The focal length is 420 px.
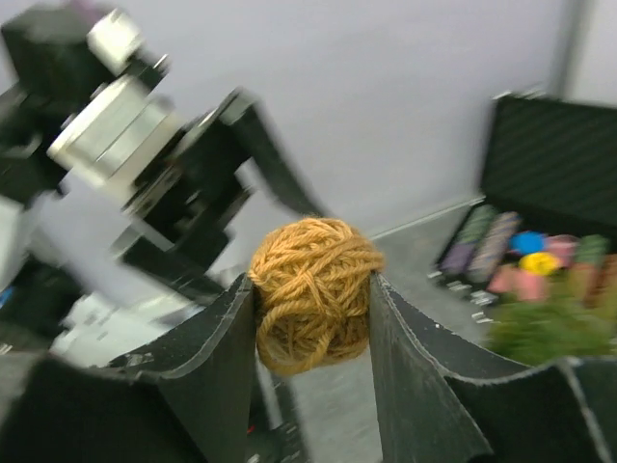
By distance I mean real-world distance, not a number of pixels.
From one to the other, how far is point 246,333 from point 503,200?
32.16 inches

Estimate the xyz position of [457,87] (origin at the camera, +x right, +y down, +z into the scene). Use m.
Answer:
(0.277, -0.267, 0.765)

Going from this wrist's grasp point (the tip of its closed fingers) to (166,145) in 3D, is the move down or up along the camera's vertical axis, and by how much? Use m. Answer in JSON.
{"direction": "up", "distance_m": 0.065}

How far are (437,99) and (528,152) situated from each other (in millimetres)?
193

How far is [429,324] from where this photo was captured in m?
0.095

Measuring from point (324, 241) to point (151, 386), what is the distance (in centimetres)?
9.8

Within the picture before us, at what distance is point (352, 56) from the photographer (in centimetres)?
67.5

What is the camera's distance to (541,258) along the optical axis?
0.716 m

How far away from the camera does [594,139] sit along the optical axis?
677 mm

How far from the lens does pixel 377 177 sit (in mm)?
851

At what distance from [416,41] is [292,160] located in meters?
0.292

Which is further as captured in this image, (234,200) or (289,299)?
(234,200)

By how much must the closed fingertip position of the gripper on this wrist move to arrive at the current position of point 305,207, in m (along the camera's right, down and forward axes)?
(-0.004, -0.034, 0.139)

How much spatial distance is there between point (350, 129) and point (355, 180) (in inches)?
4.62

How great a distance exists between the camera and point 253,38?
0.617 meters

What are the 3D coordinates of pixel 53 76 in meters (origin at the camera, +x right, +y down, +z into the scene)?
(-0.151, -0.091, 0.248)

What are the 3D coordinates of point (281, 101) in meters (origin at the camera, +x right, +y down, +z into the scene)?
(-0.045, -0.214, 0.691)

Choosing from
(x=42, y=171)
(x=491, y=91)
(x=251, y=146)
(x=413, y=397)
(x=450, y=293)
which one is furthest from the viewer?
(x=491, y=91)

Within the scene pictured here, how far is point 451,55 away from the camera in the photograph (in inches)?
28.43

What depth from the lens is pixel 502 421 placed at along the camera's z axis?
0.042 meters

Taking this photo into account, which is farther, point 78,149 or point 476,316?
point 476,316

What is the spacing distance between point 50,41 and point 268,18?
435 millimetres

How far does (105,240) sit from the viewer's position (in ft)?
2.520

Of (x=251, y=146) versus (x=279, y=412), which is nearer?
(x=251, y=146)

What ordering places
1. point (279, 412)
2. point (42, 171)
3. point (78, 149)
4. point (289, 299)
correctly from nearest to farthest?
point (289, 299)
point (78, 149)
point (42, 171)
point (279, 412)

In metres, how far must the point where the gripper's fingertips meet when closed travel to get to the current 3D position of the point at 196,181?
0.140

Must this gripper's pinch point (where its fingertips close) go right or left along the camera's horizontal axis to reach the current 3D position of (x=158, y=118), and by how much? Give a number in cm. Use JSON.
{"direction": "left", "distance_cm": 7.7}
